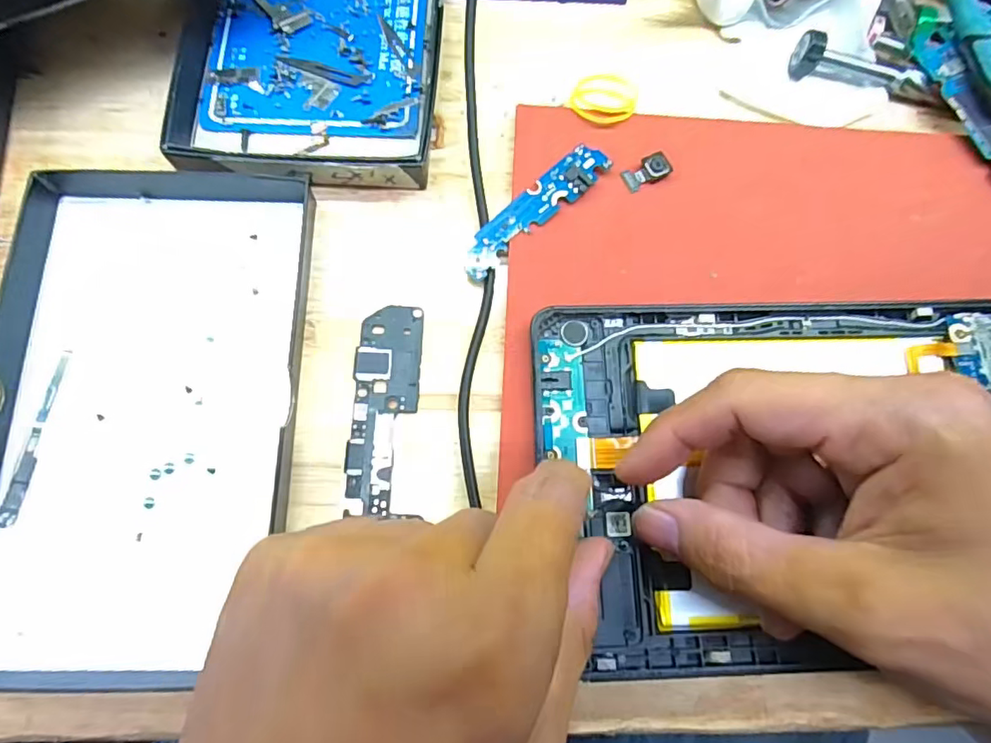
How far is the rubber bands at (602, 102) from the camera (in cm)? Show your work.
Edge pixels: (568, 99), (637, 99)
Physical span ~ 2.9 cm
Span in the image = 637 - 568 = 69 px
Focal length ~ 550 px
Depth = focal length * physical span / span in the image = 550 * 2.9 / 69 = 23.1 cm
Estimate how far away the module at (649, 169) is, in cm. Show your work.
Edge pixels: (624, 184), (669, 160)
Physical span ~ 2.0 cm
Span in the image = sqrt((669 - 624)**2 + (184 - 160)**2) = 51 px
Depth = focal length * physical span / span in the image = 550 * 2.0 / 51 = 21.6 cm
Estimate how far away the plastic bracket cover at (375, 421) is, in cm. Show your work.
Edge pixels: (392, 305), (373, 516)
Physical span ~ 7.7 cm
Span in the image = sqrt((392 - 373)**2 + (516 - 305)**2) = 212 px
Depth = focal length * physical span / span in the image = 550 * 7.7 / 212 = 20.0 cm
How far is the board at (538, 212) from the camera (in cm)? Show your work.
Edge pixels: (465, 269), (602, 151)
Physical span ~ 7.1 cm
Span in the image = sqrt((602 - 465)**2 + (269 - 151)**2) = 181 px
Depth = focal length * physical span / span in the image = 550 * 7.1 / 181 = 21.6 cm
